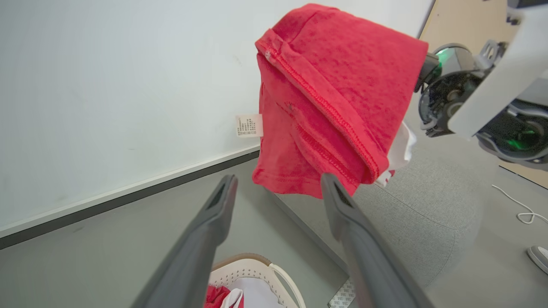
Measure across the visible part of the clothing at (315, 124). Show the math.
Actual size ≈ 15.9 cm
Endpoints: (293, 193), (351, 15)
Apparent size = √((351 − 293)² + (193 − 15)²) = 187 px
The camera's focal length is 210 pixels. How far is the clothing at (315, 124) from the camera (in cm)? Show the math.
Depth = focal length × actual size ÷ apparent size = 210 × 15.9 ÷ 187 = 17.9 cm
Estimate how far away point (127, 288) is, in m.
0.493
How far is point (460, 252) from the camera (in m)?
0.377
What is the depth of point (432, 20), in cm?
129.2
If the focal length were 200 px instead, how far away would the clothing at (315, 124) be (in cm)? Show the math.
Depth = focal length × actual size ÷ apparent size = 200 × 15.9 ÷ 187 = 17.0 cm
